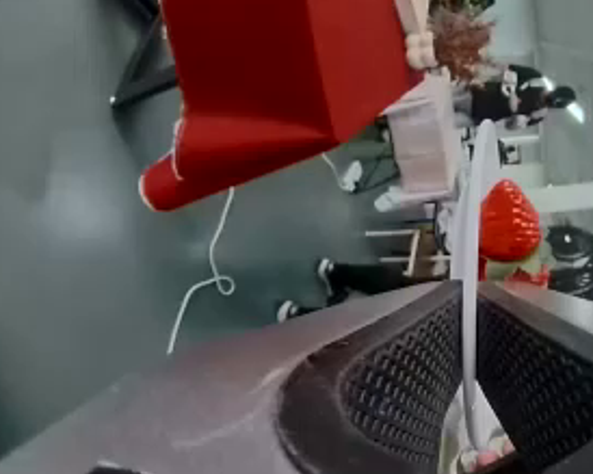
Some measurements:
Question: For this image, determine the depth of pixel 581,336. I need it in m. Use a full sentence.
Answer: The range from the camera to pixel 581,336 is 0.06 m.

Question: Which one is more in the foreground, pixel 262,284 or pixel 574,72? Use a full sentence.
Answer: Weighing pixel 262,284 against pixel 574,72 for camera distance, the nearer is pixel 262,284.

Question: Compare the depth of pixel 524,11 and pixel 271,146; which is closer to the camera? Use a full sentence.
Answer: Between pixel 524,11 and pixel 271,146, the one more in the foreground is pixel 271,146.

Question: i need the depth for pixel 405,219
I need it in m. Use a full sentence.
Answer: Seen from the camera, pixel 405,219 lies at a depth of 2.54 m.

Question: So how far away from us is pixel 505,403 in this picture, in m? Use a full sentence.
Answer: Pixel 505,403 appears at a camera distance of 0.09 m.

